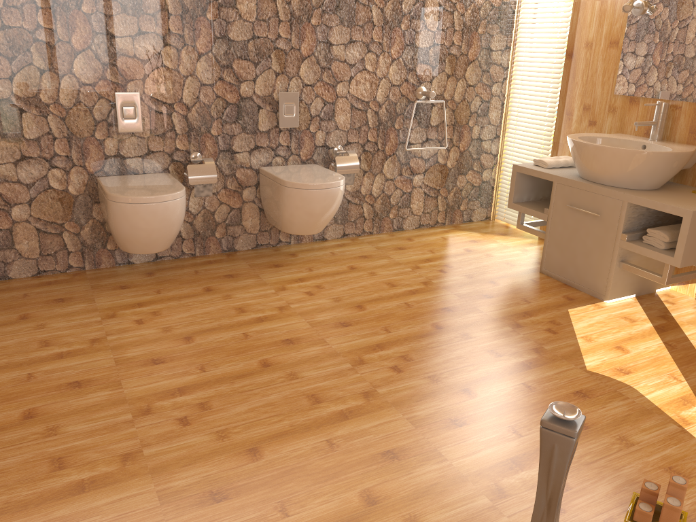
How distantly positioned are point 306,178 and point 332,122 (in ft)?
1.84

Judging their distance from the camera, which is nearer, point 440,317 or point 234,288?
point 440,317

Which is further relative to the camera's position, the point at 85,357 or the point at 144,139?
the point at 144,139

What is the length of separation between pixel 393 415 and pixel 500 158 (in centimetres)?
277

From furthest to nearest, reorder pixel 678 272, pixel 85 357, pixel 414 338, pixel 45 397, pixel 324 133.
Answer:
pixel 324 133 → pixel 678 272 → pixel 414 338 → pixel 85 357 → pixel 45 397

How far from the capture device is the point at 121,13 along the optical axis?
9.62ft

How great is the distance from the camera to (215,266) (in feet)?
11.1

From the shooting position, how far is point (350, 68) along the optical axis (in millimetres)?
3583

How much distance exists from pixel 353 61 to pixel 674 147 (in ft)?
5.92

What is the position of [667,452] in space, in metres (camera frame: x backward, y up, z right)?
(-1.94, -0.62, 1.03)

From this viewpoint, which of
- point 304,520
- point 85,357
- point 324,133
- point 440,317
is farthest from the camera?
point 324,133

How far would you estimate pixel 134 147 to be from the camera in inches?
124

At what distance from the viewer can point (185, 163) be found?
10.8 feet

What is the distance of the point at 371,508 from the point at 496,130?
10.5 feet

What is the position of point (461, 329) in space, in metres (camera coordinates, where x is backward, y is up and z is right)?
(-2.74, -0.31, 0.52)

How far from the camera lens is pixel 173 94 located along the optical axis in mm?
3164

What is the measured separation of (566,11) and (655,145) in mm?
1115

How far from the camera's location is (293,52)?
134 inches

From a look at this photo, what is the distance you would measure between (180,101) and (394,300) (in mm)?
1538

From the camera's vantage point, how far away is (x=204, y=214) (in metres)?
3.45

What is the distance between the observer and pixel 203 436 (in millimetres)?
1933

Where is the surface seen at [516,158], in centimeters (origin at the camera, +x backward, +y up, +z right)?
(-424, 72, 119)

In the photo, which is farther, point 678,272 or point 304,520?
point 678,272
